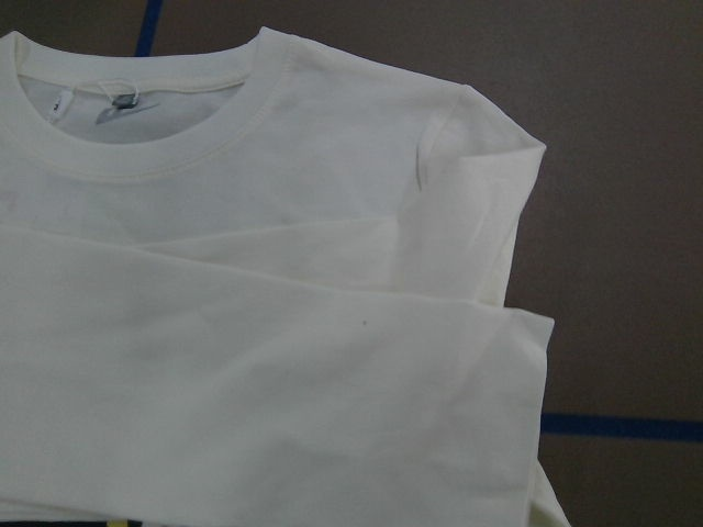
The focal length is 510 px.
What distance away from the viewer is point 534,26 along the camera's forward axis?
32.4 centimetres

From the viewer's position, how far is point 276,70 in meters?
0.318

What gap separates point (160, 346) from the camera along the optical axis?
0.265 m

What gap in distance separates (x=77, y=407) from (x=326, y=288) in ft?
0.458

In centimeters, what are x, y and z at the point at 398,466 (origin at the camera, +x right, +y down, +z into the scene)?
(2.1, 9.7, 24.1)

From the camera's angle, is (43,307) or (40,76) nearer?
(43,307)

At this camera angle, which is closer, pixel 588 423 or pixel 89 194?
pixel 588 423

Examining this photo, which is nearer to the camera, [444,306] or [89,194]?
[444,306]

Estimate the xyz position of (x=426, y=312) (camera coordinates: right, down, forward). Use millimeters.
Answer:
(37, 25, 255)

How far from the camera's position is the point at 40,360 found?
265 millimetres

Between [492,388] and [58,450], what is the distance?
21.5 centimetres

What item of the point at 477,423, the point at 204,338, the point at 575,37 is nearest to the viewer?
the point at 477,423

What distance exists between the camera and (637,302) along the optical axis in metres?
0.265

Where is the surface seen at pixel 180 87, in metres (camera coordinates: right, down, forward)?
(-0.108, -0.110, 0.319)

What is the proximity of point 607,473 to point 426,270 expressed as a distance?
0.129 meters

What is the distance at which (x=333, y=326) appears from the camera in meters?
0.263

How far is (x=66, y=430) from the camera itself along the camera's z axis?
253mm

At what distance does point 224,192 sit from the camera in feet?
0.966

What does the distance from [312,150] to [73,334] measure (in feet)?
0.543

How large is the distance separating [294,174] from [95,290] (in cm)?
12.8

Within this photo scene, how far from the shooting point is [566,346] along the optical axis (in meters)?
0.260

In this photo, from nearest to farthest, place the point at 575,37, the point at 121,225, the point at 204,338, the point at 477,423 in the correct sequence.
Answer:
the point at 477,423, the point at 204,338, the point at 121,225, the point at 575,37

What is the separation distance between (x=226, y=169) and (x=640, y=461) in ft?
0.871
